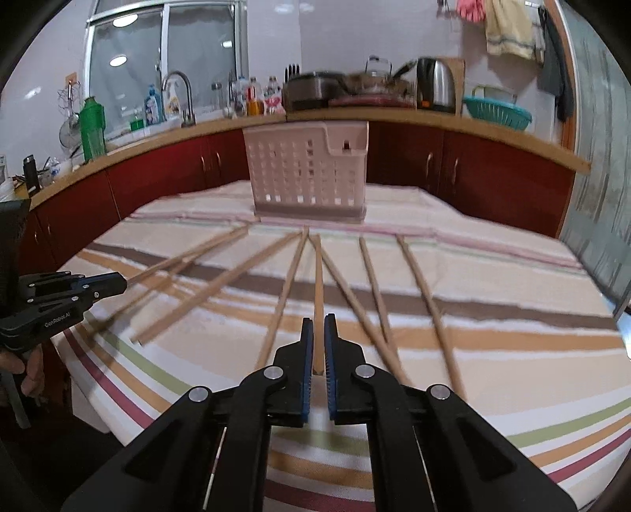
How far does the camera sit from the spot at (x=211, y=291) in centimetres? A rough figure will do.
24cm
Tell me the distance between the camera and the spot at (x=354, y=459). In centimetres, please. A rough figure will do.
11cm
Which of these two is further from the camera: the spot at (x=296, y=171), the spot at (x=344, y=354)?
the spot at (x=296, y=171)
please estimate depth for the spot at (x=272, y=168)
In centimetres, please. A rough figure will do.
34cm
